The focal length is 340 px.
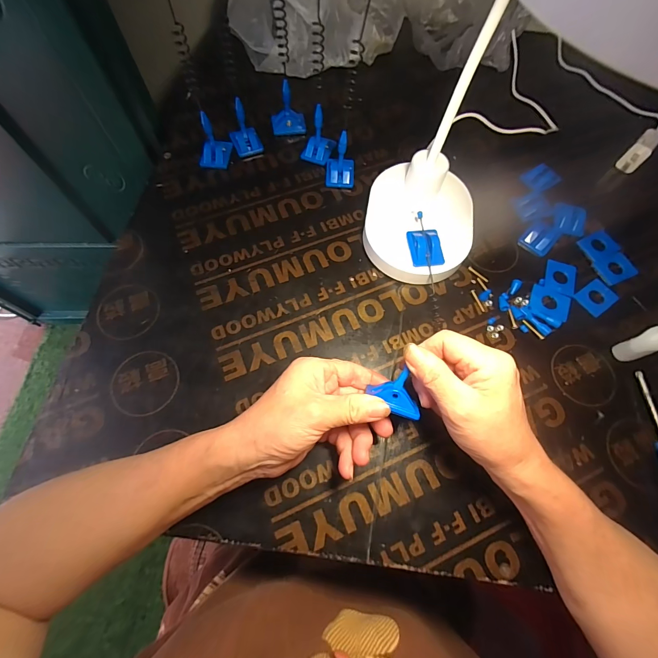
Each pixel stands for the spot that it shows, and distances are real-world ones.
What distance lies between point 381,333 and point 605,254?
28.9 cm

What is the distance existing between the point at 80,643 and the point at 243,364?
1.101m

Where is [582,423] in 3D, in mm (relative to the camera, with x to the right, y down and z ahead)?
(242, 90, 320)

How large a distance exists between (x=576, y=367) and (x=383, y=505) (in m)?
0.239

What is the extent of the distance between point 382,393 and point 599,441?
22.1cm

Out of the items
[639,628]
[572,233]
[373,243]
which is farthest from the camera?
[572,233]

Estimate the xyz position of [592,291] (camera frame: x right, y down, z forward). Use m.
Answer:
(0.294, -0.042, 0.374)

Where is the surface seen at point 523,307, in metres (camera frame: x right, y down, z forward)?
(0.210, -0.023, 0.362)

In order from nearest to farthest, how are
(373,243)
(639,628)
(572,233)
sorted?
1. (639,628)
2. (373,243)
3. (572,233)

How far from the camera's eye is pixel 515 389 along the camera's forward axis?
0.236 metres

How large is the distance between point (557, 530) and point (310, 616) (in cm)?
19.6

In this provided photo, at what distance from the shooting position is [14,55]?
1.551ft

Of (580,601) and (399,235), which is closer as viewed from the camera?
(580,601)

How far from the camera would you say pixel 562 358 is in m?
0.344

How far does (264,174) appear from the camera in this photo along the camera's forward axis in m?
0.428

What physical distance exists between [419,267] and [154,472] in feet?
0.972

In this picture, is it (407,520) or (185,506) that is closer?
(185,506)

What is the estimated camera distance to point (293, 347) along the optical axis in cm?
34.0

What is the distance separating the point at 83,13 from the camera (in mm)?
411

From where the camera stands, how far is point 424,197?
385mm

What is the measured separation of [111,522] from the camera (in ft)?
0.747

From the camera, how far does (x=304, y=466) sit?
29.8 cm

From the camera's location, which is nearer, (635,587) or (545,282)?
(635,587)
